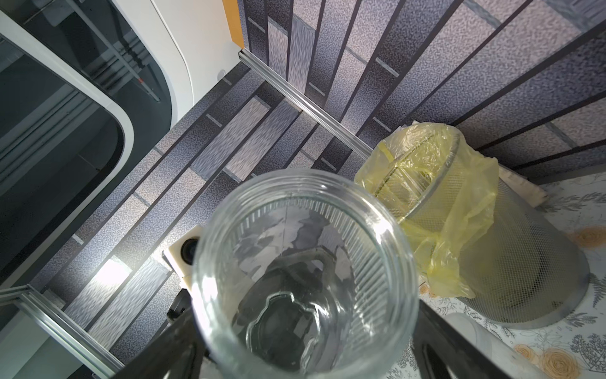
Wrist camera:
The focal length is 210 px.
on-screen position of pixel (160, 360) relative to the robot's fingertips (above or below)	below
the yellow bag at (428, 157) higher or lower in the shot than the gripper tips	higher
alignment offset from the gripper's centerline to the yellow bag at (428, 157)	right 250 millimeters, down 50 millimeters
